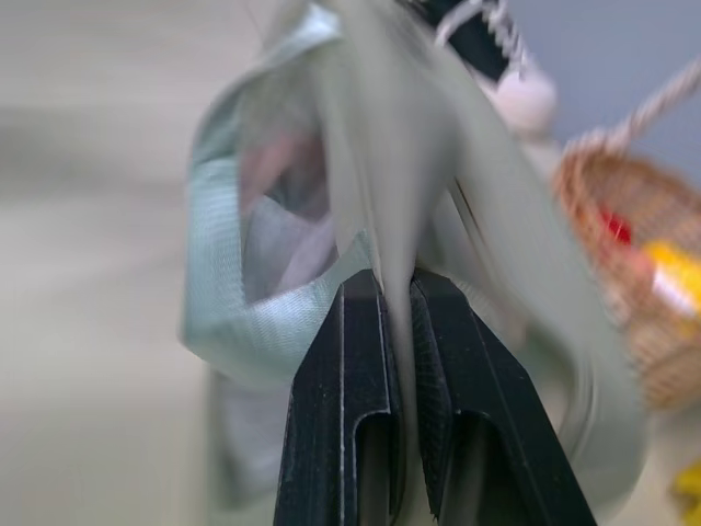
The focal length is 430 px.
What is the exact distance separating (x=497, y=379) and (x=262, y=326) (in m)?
0.066

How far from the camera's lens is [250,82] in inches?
7.07

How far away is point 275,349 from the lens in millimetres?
112

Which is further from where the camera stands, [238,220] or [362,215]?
[238,220]

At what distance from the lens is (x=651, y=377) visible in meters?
0.275

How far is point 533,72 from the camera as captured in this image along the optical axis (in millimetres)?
546

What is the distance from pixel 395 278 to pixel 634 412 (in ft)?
0.205

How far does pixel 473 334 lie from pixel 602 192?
392 millimetres

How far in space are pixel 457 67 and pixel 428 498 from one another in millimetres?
130

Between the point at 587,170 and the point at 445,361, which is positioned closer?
the point at 445,361

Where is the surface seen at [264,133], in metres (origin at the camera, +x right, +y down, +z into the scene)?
(-0.035, -0.056, 0.186)

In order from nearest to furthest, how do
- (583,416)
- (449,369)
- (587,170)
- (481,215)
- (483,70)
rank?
(449,369), (583,416), (481,215), (587,170), (483,70)

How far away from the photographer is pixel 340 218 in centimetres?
11.1

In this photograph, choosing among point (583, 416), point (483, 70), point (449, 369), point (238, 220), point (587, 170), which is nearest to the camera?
point (449, 369)

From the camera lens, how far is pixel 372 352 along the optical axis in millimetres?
66

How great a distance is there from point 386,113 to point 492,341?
6.3cm

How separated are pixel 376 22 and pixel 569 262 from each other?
8.8 centimetres

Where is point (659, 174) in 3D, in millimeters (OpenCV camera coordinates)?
(271, -76, 371)

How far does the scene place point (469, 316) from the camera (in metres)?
0.071

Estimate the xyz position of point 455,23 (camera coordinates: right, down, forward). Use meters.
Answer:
(0.131, -0.286, 0.514)

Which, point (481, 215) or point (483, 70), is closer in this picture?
point (481, 215)

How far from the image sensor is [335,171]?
0.385 feet

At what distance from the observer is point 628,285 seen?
0.847 feet
